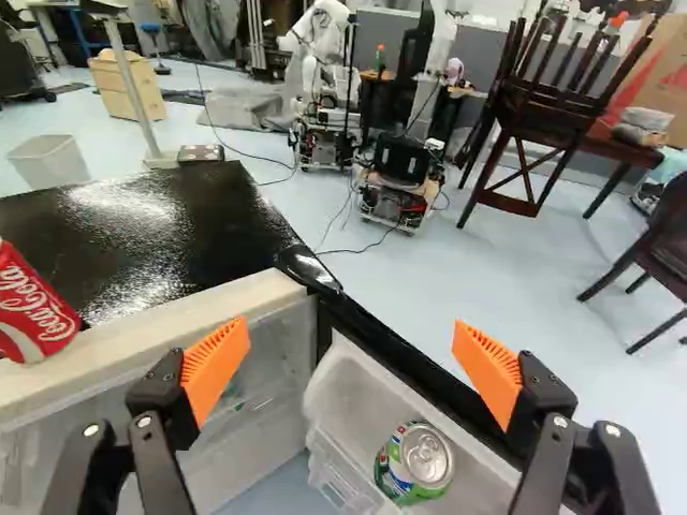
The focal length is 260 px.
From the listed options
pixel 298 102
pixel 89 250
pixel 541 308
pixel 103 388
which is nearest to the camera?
pixel 103 388

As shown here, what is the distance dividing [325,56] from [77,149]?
1.785 meters

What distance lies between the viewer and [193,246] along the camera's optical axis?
0.344 meters

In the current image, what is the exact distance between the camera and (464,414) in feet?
0.783

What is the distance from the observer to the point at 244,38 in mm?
5249

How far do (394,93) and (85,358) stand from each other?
8.847 ft

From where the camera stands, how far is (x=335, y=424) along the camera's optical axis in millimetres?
347

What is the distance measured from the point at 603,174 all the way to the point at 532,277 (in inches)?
86.64

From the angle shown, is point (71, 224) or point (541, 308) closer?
point (71, 224)

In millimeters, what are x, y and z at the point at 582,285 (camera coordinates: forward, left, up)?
(1593, -1433, -110)

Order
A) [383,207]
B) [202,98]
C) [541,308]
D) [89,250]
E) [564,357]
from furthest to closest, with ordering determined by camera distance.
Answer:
[202,98] > [383,207] > [541,308] > [564,357] > [89,250]

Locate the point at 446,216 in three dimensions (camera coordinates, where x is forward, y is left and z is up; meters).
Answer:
(2.032, -0.728, 0.414)

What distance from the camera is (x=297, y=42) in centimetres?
182.8

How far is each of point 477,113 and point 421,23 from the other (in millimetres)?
1170

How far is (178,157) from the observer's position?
2111 mm

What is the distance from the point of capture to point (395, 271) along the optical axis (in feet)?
5.016

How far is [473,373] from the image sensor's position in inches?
6.09

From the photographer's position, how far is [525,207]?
1.550 metres

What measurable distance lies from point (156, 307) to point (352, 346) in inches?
8.45

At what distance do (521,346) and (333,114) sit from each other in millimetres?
2047

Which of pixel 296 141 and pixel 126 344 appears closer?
pixel 126 344

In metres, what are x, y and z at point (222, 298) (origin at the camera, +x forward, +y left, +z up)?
(0.283, 0.145, -0.034)

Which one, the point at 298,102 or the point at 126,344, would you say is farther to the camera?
the point at 298,102
